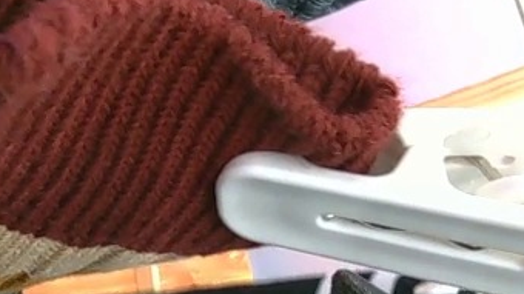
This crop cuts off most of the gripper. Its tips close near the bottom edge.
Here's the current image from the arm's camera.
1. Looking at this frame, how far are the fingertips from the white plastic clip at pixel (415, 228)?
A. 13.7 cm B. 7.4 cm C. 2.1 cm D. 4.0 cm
B.
